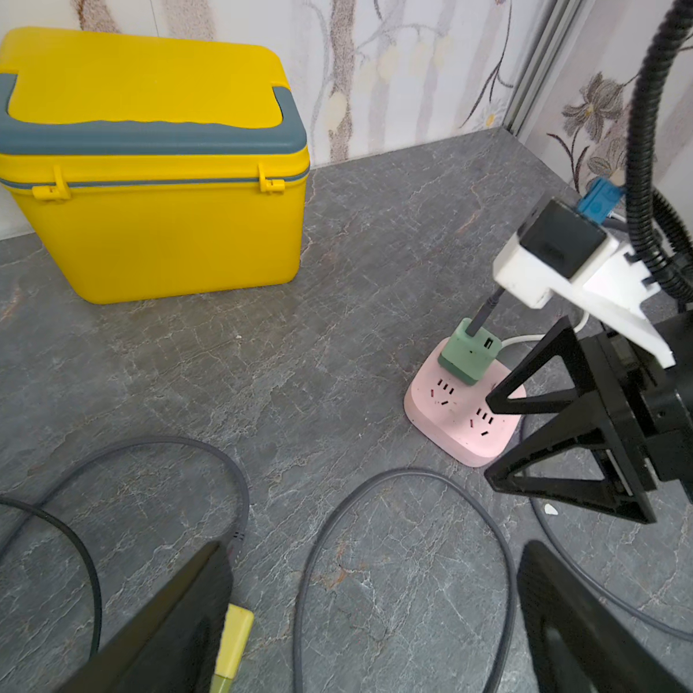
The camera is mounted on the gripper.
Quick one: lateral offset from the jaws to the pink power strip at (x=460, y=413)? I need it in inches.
right 3.2
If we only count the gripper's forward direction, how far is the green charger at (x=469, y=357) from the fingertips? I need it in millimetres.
230
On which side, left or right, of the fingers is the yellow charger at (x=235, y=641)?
left
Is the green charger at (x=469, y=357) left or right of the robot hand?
right
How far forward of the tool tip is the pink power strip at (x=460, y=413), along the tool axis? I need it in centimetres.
21.8
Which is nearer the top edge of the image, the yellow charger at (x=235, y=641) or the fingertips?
the fingertips
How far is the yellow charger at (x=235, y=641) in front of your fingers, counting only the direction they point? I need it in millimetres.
70
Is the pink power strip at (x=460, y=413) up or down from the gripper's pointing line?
down
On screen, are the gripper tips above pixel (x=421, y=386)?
no
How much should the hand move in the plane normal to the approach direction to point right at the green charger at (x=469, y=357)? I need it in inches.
right 3.4; down 2.9
